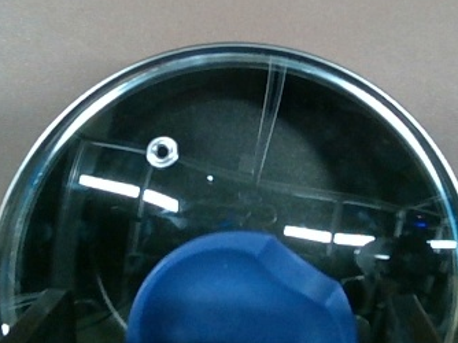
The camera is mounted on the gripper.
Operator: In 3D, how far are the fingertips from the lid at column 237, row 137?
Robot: 6.7cm
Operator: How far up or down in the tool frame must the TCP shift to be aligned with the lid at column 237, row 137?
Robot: 5.3cm up
